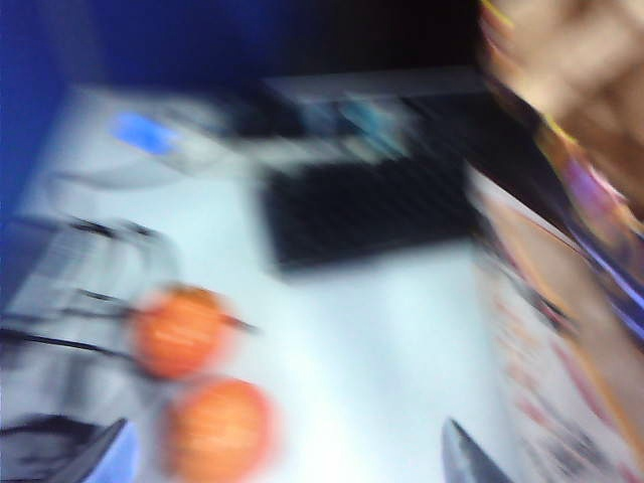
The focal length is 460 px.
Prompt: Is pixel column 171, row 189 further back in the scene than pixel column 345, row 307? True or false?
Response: true

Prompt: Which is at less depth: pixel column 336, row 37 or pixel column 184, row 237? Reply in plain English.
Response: Pixel column 336, row 37 is in front.

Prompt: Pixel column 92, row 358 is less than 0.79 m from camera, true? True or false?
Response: true

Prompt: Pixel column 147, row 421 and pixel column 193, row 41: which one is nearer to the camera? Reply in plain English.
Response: Pixel column 147, row 421 is closest.

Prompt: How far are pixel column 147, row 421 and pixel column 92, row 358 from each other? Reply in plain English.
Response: Estimated: 0.074 m.

